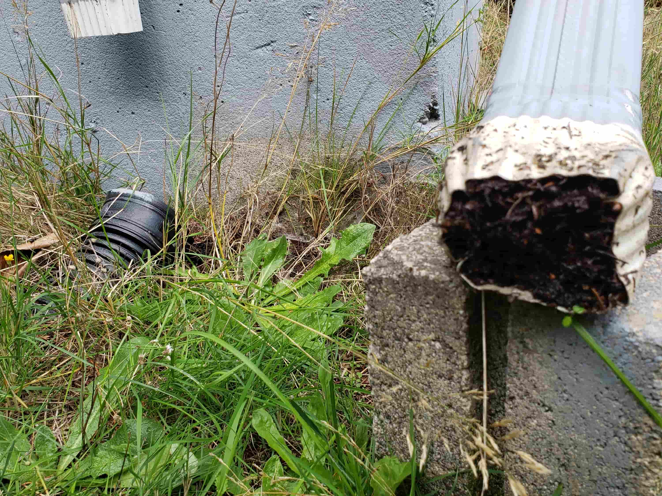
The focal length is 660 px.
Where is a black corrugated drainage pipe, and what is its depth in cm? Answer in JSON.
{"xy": [124, 234], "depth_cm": 88.7}
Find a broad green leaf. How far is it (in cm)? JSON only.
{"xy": [101, 397], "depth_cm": 61.0}
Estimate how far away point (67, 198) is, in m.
0.89
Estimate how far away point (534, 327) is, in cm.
43.9
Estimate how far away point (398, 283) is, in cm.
46.8
